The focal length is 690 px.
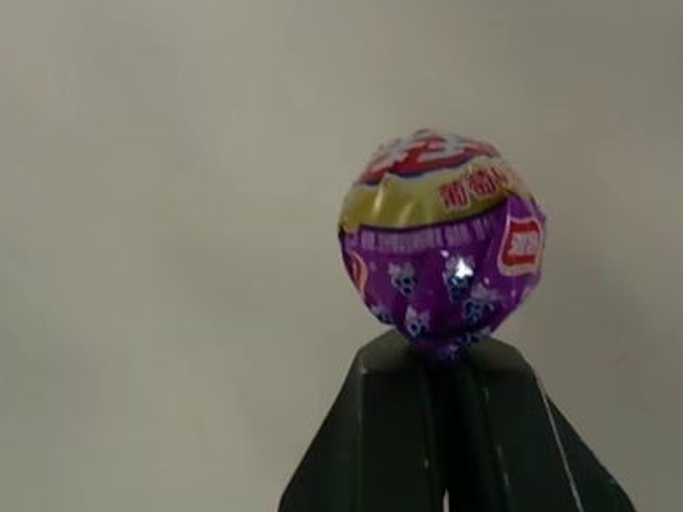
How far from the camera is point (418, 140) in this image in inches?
3.53

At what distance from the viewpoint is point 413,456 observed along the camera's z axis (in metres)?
0.067

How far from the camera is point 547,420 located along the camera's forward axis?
0.231 ft

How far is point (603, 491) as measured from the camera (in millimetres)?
63

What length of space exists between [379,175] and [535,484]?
4.1 cm

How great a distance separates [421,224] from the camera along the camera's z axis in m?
0.079

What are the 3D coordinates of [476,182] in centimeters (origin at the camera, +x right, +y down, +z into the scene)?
(1.6, -0.9, 8.2)

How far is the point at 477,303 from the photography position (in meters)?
0.079

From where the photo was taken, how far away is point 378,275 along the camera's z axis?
8.3 centimetres

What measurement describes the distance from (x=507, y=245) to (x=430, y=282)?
0.033 feet

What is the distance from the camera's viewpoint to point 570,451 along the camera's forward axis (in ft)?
0.222

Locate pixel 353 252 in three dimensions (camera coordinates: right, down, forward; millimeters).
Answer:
(2, 0, 85)

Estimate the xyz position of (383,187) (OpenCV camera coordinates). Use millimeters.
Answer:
(5, -8, 84)

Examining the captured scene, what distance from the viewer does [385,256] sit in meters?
0.081
